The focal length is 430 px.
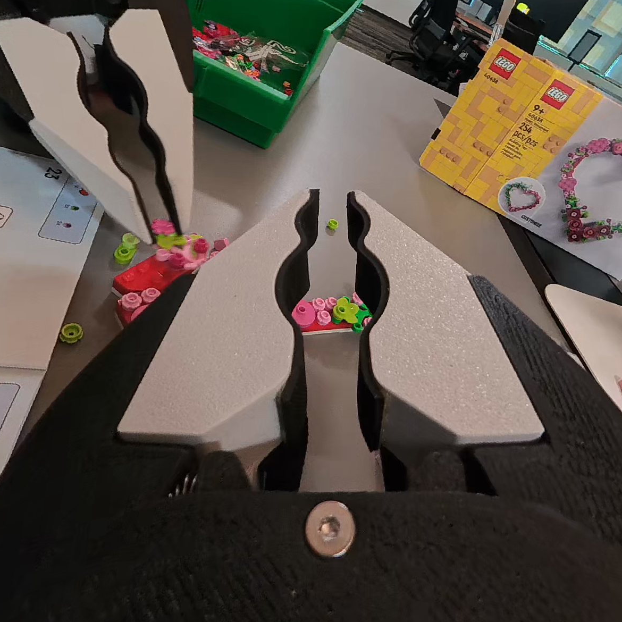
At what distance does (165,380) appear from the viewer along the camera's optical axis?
0.08 m

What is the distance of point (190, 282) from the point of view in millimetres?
96

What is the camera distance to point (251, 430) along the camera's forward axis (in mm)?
73

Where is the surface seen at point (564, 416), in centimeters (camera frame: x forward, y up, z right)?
(6.8, -1.5, 4.0)

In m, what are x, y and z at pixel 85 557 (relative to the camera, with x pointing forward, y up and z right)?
(0.056, -0.026, -0.025)

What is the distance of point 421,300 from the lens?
8.9cm

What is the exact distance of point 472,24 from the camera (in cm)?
324.4

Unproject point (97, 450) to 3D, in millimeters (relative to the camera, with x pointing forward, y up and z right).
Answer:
(69, -19, -31)

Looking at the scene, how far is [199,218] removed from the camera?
24.6cm

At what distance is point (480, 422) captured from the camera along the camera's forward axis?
69 mm

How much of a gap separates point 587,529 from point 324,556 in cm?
3.3

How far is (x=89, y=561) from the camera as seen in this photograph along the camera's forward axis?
55 mm

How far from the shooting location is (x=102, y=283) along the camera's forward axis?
195 millimetres
